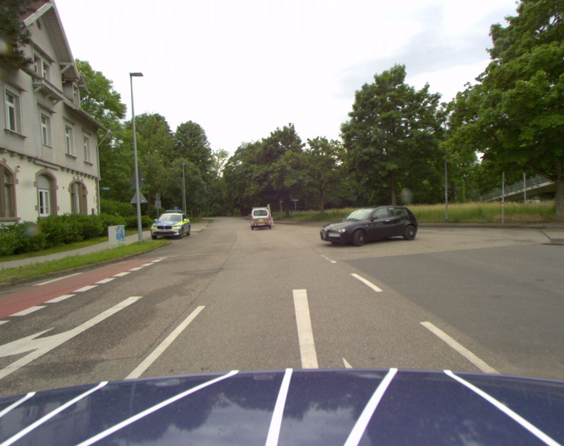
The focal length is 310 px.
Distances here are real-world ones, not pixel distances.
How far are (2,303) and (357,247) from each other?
10.1 meters

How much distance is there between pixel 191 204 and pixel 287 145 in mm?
20103

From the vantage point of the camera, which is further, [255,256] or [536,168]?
[536,168]

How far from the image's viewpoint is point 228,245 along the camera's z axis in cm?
1489

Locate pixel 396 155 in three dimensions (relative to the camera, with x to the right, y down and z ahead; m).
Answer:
(8.80, -5.16, 23.28)

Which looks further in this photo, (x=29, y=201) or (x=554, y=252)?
(x=29, y=201)

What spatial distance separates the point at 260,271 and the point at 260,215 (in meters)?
19.7

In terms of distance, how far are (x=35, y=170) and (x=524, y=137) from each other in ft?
84.5

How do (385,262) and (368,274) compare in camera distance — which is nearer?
(368,274)

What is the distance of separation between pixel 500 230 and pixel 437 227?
4137 millimetres

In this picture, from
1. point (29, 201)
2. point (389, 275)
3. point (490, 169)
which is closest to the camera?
point (389, 275)

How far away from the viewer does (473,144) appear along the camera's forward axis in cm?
1837

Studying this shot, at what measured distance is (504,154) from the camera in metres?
18.1

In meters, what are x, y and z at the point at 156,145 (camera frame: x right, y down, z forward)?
(-15.75, -9.75, 38.88)

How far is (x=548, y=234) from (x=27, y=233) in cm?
2236

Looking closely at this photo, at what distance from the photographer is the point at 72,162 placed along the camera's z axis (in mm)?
21467

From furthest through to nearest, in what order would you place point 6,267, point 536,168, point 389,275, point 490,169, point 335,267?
point 490,169, point 536,168, point 6,267, point 335,267, point 389,275

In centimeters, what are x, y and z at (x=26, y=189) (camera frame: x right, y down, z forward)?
(-1333, -178, 1642)

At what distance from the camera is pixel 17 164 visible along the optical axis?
1577 cm

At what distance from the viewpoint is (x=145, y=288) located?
279 inches

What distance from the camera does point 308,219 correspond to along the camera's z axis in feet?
119

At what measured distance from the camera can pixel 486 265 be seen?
7.56m

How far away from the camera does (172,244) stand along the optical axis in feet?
55.4
